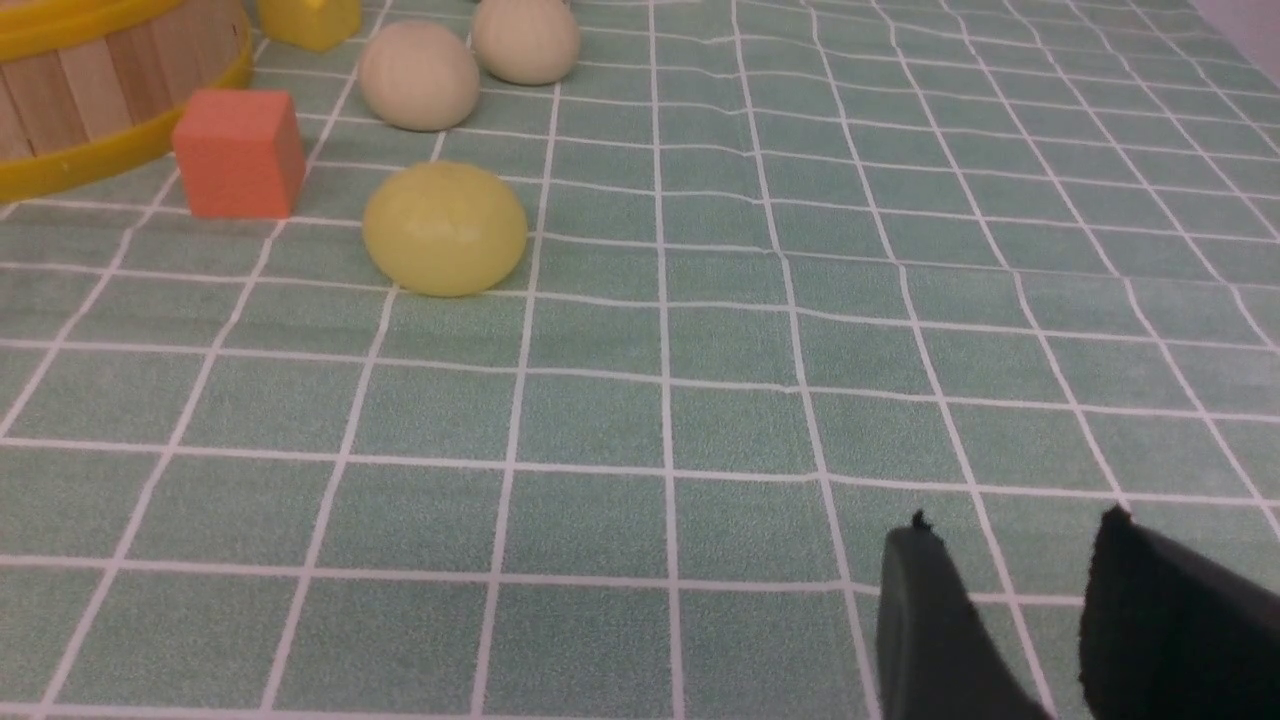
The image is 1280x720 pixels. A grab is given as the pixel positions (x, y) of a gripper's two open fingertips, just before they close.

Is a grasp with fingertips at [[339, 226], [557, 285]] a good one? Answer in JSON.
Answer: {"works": true}

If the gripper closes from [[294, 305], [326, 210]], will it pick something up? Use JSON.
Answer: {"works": false, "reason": "misses"}

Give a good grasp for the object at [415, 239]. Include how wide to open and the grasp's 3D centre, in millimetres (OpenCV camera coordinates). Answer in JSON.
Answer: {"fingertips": [[326, 258], [566, 246]], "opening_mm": 84, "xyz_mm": [-76, -45, 328]}

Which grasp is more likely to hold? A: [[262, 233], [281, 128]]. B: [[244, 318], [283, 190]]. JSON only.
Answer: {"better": "A", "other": "finger_hits_object"}

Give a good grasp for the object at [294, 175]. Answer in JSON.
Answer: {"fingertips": [[173, 175], [327, 177]]}

